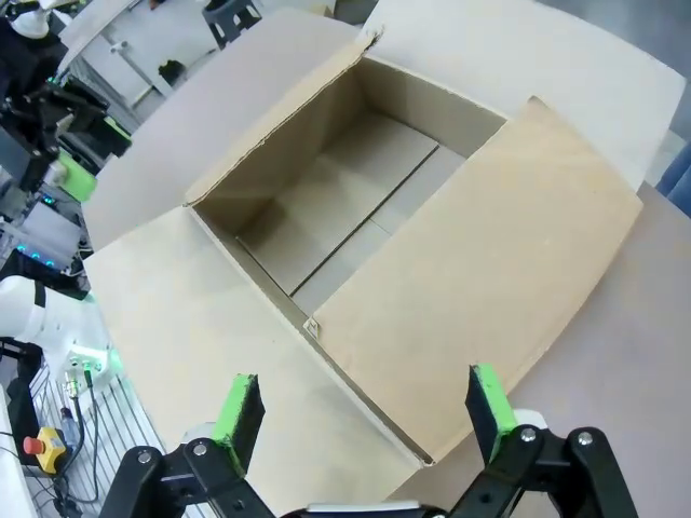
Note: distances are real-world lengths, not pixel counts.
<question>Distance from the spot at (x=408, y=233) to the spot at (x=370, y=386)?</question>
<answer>9.9cm</answer>
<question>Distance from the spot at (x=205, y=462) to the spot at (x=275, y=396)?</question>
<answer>18.2cm</answer>
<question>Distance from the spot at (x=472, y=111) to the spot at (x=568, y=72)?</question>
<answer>9.7cm</answer>
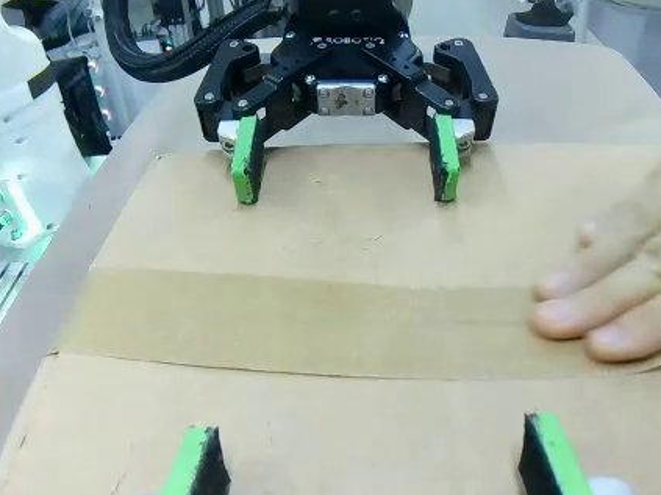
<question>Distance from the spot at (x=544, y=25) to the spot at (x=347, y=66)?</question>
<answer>204.1cm</answer>
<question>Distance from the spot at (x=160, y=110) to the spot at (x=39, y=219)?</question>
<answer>20.3cm</answer>
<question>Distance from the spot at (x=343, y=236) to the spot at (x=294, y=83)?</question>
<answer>10.2cm</answer>
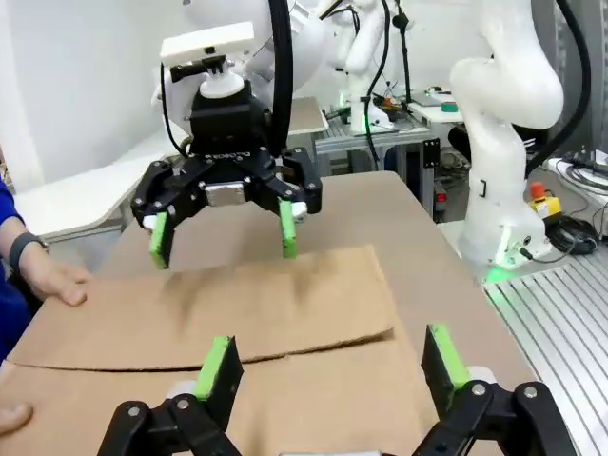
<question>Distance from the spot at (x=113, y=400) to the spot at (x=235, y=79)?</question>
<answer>25.2cm</answer>
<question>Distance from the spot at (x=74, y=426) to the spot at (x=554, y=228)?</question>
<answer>77.6cm</answer>
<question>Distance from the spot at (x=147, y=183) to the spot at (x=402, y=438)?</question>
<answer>22.9cm</answer>
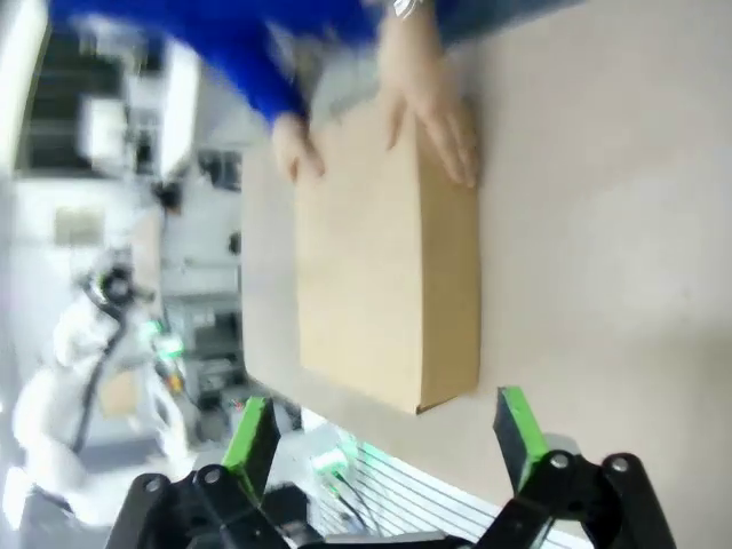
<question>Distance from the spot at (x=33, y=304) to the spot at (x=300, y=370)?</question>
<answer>521.1cm</answer>
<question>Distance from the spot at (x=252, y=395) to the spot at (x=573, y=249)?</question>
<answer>222.1cm</answer>
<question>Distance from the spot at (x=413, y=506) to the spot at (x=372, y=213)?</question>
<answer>61.7cm</answer>
